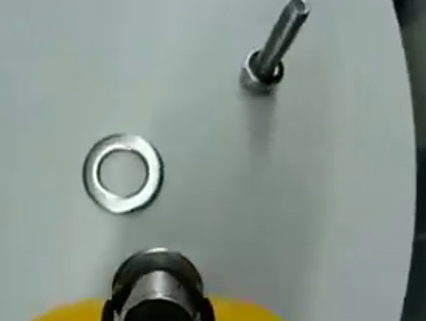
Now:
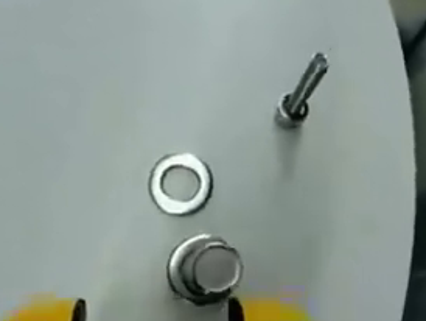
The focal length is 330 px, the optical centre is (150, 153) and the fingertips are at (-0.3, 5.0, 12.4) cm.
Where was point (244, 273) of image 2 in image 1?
[206, 278]
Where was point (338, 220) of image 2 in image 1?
[327, 205]
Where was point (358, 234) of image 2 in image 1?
[352, 219]
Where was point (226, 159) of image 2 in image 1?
[181, 135]
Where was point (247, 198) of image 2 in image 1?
[212, 182]
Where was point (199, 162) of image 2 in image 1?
[147, 144]
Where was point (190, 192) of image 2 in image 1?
[136, 184]
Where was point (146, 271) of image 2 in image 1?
[91, 283]
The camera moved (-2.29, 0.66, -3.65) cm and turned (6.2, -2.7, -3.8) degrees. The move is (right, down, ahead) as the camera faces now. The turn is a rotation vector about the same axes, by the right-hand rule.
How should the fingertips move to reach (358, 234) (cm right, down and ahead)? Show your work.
In image 1: (352, 219)
Lens distortion: too large to triangulate
Depth ~ 17.3 cm
Right of the camera ~ 13.1 cm
Down from the camera ~ 5.1 cm
From the fingertips = (right, down, depth) - fingertips = (13.1, 5.1, 17.3) - (-0.3, 5.0, 12.4) = (13.4, 0.1, 4.9) cm
Between the fingers? no
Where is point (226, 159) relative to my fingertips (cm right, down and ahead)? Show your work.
In image 1: (181, 135)
Lens distortion: small
With the camera's turn undone = (181, 135) rotated by (-6.2, 2.7, 3.8) degrees = (197, 173)
Shift in x = 197 - 226 = -29 px
Pixels from centre = 197 - 150 = 47 px
Depth = (focal length * move right - pixels from centre * move ahead) / shift = (330 * (-2.29) - 47 * (-3.65)) / (-29) = (-755.7 - (-171.55)) / (-29) = -584.15 / (-29) = 20.1 cm
Right of the camera = (x - centre x) * depth / focal length = (226 - 150) * 20.1 / 330 = 4.6 cm
Down from the camera = (y - centre y) * depth / focal length = (159 - 153) * 20.1 / 330 = 0.4 cm
From the fingertips = (right, down, depth) - fingertips = (4.6, 0.4, 20.1) - (-0.3, 5.0, 12.4) = (4.9, -4.6, 7.7) cm
Between the fingers? no
